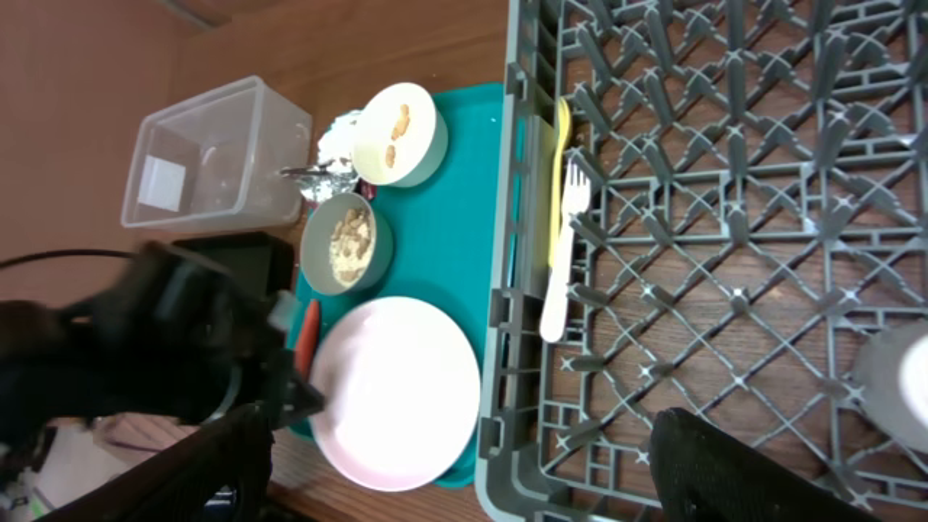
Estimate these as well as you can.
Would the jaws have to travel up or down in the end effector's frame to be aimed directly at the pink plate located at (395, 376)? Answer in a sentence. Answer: It's down.
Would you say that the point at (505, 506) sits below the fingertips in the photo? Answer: Yes.
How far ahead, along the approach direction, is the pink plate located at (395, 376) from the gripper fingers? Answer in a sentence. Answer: That'd be 0.335 meters.
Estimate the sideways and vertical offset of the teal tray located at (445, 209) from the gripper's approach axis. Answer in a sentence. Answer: Move the gripper 0.018 meters to the left and 0.095 meters down.
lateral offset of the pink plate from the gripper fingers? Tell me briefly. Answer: For the pink plate: 0.071 meters to the left.
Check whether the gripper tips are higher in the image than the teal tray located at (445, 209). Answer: No.
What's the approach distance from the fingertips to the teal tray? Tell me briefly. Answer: About 0.424 meters, forward only.
